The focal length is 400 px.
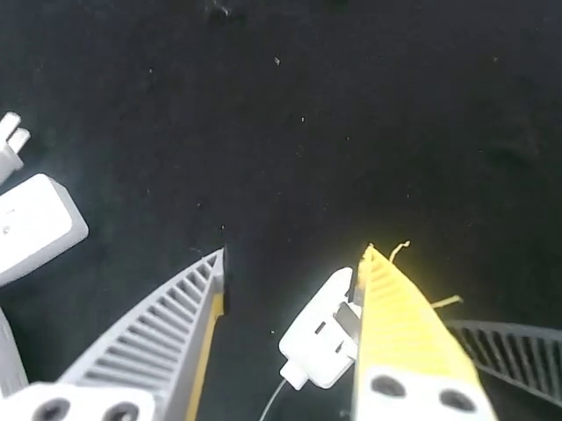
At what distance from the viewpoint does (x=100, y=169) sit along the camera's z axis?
0.207m

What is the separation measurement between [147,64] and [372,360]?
0.208 metres

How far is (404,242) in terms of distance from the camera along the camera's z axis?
0.215m

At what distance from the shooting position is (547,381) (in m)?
0.104

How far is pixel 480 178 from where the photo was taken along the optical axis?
9.18 inches

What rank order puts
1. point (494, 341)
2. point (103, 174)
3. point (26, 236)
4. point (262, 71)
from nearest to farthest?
point (494, 341)
point (26, 236)
point (103, 174)
point (262, 71)

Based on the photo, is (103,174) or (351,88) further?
(351,88)

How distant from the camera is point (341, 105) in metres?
0.237

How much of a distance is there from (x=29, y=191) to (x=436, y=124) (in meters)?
0.221

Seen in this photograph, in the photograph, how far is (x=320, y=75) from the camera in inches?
9.53

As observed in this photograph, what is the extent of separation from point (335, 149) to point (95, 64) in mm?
145

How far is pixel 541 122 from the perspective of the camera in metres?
0.251

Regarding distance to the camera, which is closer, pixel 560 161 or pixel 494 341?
pixel 494 341

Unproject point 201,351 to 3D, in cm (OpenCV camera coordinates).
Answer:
(-1.7, 3.6, 9.7)

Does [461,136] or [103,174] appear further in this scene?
[461,136]

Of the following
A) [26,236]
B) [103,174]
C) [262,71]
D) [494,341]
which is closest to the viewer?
[494,341]

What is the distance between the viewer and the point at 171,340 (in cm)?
8.9

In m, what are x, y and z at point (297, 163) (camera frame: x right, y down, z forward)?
(0.015, -0.023, 0.221)

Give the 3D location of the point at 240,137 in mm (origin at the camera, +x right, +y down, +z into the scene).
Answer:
(-17, -38, 222)

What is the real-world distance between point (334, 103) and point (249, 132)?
5.5 cm

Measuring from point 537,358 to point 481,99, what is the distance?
0.620ft

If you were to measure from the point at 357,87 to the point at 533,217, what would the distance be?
12.5 cm

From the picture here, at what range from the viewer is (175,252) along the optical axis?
7.78 inches
